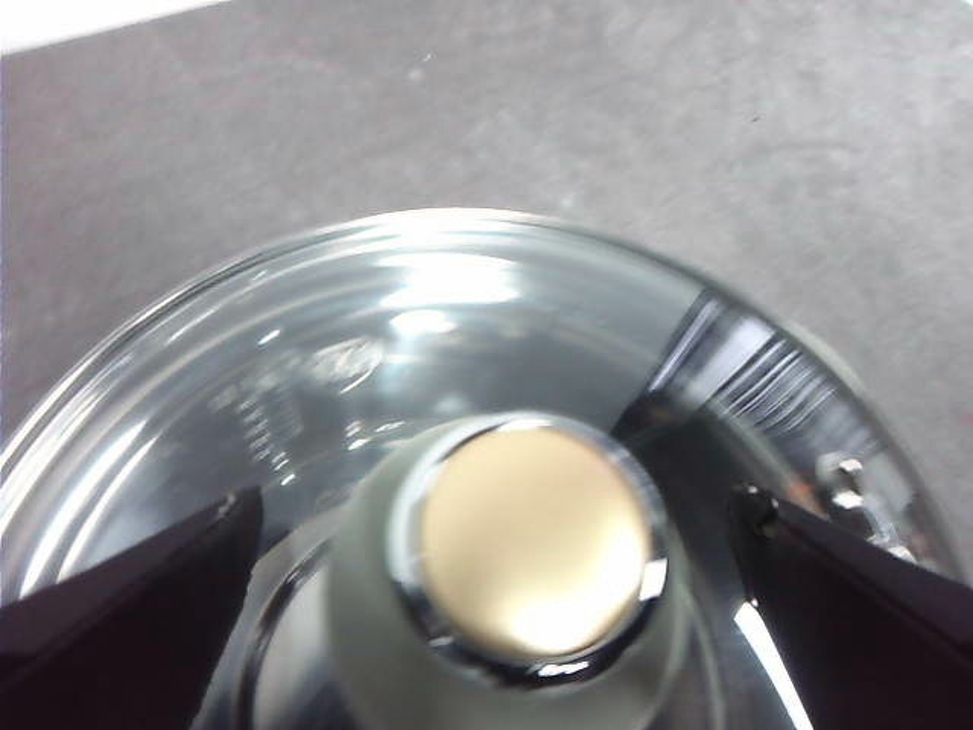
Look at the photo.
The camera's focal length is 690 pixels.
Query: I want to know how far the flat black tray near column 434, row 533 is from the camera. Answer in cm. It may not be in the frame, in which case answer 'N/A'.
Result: N/A
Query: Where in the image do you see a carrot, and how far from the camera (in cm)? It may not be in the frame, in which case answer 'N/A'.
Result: N/A
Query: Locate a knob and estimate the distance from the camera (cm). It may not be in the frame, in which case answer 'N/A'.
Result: column 525, row 551, 11.6 centimeters
